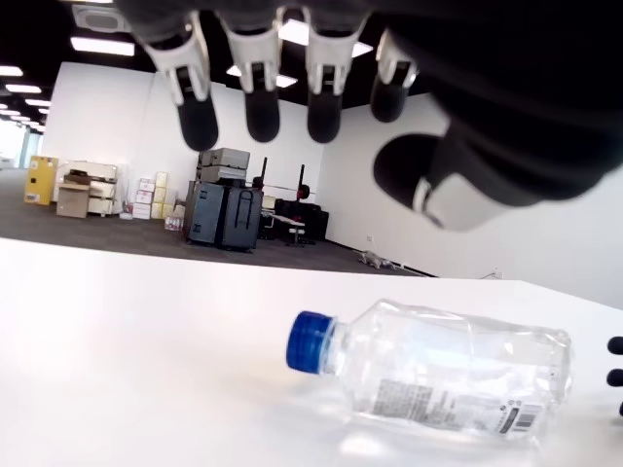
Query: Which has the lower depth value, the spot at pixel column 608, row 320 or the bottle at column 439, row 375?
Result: the bottle at column 439, row 375
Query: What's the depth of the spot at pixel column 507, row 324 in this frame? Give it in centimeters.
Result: 16.5 cm
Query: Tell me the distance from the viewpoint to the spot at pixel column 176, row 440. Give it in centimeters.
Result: 13.8 cm
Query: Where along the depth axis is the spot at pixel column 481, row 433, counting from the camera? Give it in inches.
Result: 5.9 in
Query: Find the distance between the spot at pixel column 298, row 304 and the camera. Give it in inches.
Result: 15.1 in
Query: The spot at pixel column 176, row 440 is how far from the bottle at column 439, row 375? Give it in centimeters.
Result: 10.9 cm
